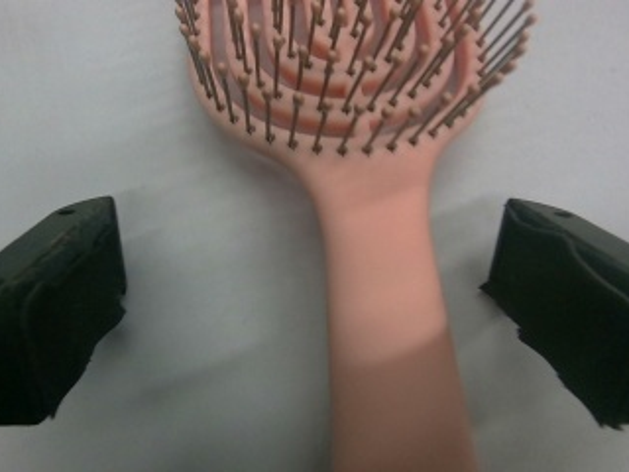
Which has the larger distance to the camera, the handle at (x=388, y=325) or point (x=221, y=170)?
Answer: point (x=221, y=170)
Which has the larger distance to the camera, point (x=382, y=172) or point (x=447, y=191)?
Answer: point (x=447, y=191)
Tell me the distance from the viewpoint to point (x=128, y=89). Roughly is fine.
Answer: approximately 10 cm
